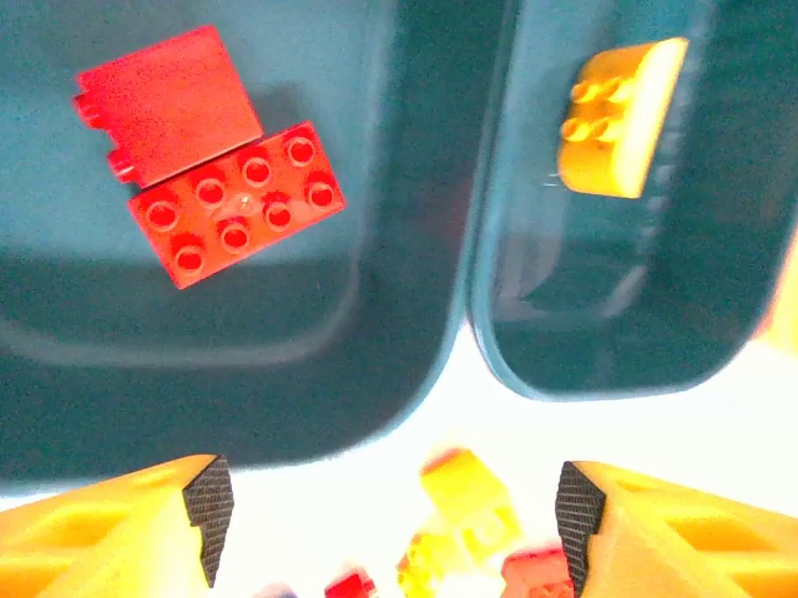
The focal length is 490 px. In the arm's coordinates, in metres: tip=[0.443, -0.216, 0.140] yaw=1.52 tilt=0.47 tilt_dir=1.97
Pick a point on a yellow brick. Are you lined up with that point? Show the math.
Yellow brick: pixel (617, 118)
Going straight down, the gripper lands at: (272, 321)
Gap right in the picture ≈ 0.136 m
Gap up in the picture ≈ 0.080 m
Picture right, in the arm's axes = (cos(yaw), sin(yaw)) = (cos(1.52), sin(1.52)) = (0.051, 0.999)
Picture up, in the arm's axes = (-sin(yaw), cos(yaw)) = (-0.999, 0.051)
Move = gap right × picture right + gap up × picture up = 0.136 × (0.051, 0.999) + 0.080 × (-0.999, 0.051) = (-0.073, 0.140) m
Target = tip + move = (0.443, -0.216) + (-0.073, 0.140) = (0.370, -0.076) m
Distance to move = √((-0.073)² + 0.140²) = 0.158 m
Lined up (within 0.02 m)? 0.158 ≥ 0.02, so no
